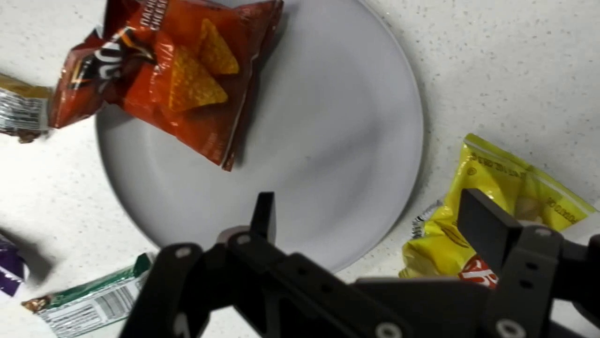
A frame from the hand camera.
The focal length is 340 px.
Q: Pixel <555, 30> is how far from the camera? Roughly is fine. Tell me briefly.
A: Maybe 0.27 metres.
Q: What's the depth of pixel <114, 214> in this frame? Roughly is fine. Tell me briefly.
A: The depth is 0.31 metres.
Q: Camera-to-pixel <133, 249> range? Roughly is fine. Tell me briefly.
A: It's roughly 0.32 metres from the lens.
